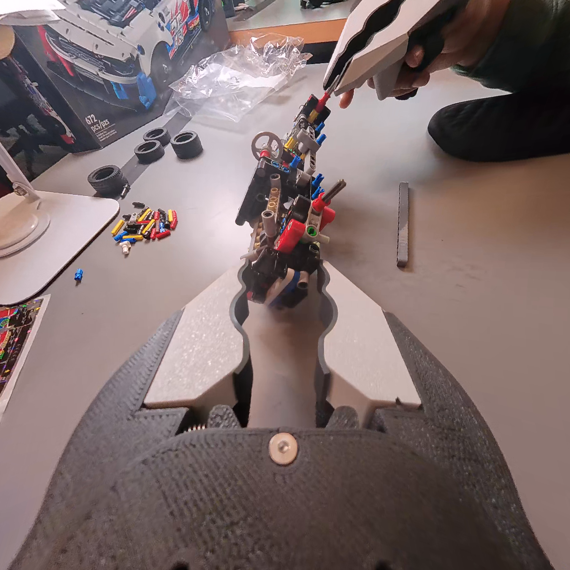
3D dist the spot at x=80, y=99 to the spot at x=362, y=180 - 462 mm
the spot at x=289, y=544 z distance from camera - 39 mm
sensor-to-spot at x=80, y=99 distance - 381 mm
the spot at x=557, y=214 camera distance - 228 mm
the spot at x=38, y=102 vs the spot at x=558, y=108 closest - The spot at x=558, y=108
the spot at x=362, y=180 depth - 292 mm
